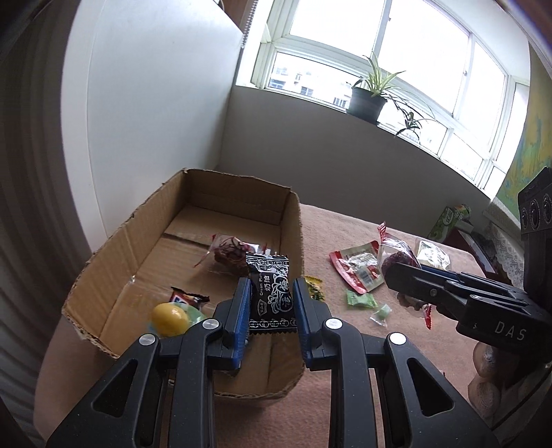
camera-to-pixel [245, 292] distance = 10.1 centimeters
farther of pixel [321, 243] and pixel [129, 75] = pixel [321, 243]
closer: pixel [398, 79] or pixel [128, 221] = pixel [128, 221]
pixel [424, 272] depth from viewpoint = 9.4 centimeters
